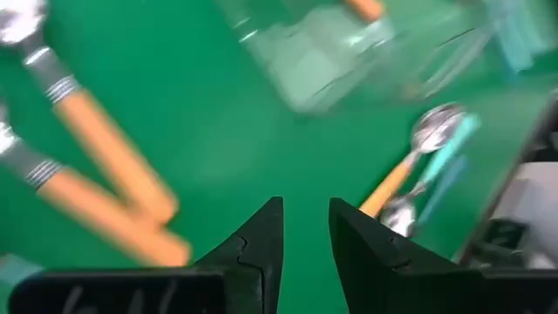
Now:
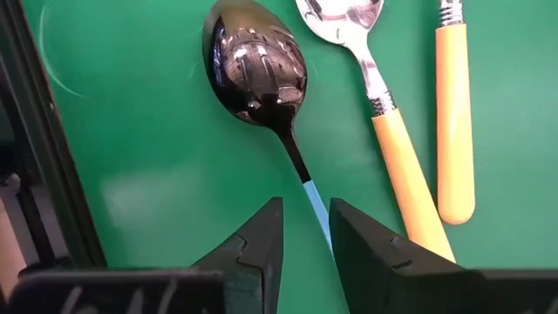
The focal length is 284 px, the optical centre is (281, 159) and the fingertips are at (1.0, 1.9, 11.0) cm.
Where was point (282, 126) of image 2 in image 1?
out of view
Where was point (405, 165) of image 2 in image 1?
[87, 204]
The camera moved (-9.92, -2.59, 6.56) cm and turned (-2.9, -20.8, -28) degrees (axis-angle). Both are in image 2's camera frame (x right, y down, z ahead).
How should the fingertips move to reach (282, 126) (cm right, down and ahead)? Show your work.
In image 1: out of view, so can't triangulate
Estimated depth ≈ 12.1 cm
Right of the camera = (x - centre x) * depth / focal length = (282 - 281) * 12.1 / 284 = 0.0 cm
Down from the camera = (y - centre y) * depth / focal length = (126 - 159) * 12.1 / 284 = -1.4 cm
Offset = (right, down, depth) - fingertips = (0.0, -1.4, 12.1) - (1.0, 1.9, 11.0) = (-1.0, -3.3, 1.1) cm
Would the fingertips close on that exact spot? no
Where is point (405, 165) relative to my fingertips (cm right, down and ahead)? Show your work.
In image 1: (87, 204)
Lens distortion: small
Without the rotation = (87, 204) rotated by (2.9, 20.8, 28) degrees = (214, 125)
Shift in x = 214 - 405 = -191 px
Pixels from centre = 214 - 281 = -67 px
Depth = (focal length * move right - pixels from centre * move ahead) / shift = (284 * (-9.92) - (-67) * 6.56) / (-191) = (-2817.28 - (-439.52)) / (-191) = -2377.76 / (-191) = 12.4 cm
Right of the camera = (x - centre x) * depth / focal length = (405 - 281) * 12.4 / 284 = 5.4 cm
Down from the camera = (y - centre y) * depth / focal length = (165 - 159) * 12.4 / 284 = 0.3 cm
Offset = (right, down, depth) - fingertips = (5.4, 0.3, 12.4) - (1.0, 1.9, 11.0) = (4.4, -1.6, 1.4) cm
Would the fingertips close on that exact spot? no
